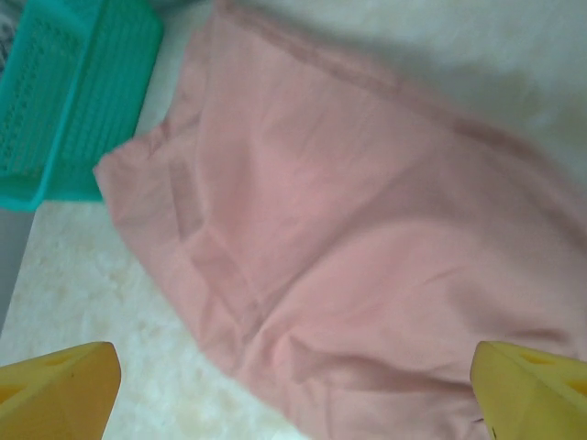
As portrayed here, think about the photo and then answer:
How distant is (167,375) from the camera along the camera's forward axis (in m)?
0.384

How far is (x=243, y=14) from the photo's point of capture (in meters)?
0.372

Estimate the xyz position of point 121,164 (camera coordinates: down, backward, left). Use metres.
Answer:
(-0.075, -0.451, 0.216)

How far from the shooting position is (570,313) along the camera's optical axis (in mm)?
181

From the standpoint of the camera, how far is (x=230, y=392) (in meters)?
0.336

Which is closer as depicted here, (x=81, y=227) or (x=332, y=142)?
(x=332, y=142)

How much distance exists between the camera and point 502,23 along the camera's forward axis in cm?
27.5

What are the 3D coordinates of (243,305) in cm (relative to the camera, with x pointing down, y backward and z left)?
(7.1, -31.4, 4.4)

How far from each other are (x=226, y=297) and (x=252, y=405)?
9.9 cm

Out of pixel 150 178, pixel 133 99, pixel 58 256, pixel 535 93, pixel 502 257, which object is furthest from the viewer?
pixel 58 256

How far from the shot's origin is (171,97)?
0.490 m

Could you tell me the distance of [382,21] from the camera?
334 mm

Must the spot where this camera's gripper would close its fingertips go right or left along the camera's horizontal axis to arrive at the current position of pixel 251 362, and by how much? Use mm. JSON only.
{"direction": "left", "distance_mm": 33}

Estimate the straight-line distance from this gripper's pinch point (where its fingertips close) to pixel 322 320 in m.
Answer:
0.153

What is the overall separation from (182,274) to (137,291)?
12.4 cm

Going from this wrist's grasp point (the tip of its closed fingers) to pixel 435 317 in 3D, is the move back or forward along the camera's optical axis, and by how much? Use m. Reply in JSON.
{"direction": "forward", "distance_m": 0.117}

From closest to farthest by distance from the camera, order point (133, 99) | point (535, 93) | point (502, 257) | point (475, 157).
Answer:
point (502, 257) < point (475, 157) < point (535, 93) < point (133, 99)

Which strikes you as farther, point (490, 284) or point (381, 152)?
point (381, 152)

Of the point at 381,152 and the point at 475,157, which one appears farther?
the point at 381,152

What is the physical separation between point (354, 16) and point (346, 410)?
1.140ft

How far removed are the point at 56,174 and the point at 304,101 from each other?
0.309 metres

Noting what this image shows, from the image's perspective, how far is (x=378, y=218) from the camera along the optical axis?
241 mm

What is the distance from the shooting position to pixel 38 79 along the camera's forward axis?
1.912ft

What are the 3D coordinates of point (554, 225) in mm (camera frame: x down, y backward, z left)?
(1, -193, -141)

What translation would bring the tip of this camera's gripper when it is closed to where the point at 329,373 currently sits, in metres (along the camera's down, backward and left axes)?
(0.067, -0.152, -0.024)

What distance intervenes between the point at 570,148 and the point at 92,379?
0.288 m

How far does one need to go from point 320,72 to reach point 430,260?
189 millimetres
